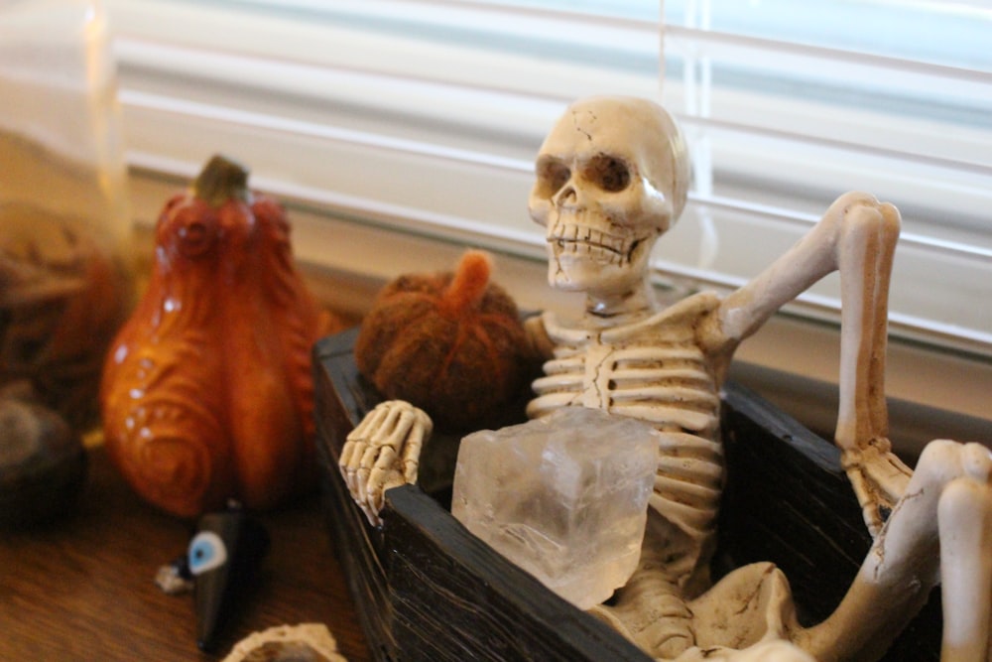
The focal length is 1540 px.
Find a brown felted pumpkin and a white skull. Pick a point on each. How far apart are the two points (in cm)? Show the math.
Brown felted pumpkin: at (446, 344), depth ≈ 42.7 cm
White skull: at (607, 191), depth ≈ 40.7 cm
Gap in the image plane ≈ 6.0 cm
Depth gap = 42.7 - 40.7 = 2.0 cm
Distance = sqrt(gap in the image plane^2 + depth gap^2) = sqrt(6.0^2 + 2.0^2) = 6.3 cm
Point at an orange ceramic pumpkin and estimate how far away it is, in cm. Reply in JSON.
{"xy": [216, 356], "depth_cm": 48.9}
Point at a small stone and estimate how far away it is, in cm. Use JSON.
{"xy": [560, 496], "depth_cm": 36.7}
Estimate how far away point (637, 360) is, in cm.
41.4
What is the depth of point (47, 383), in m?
0.528
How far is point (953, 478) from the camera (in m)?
0.333
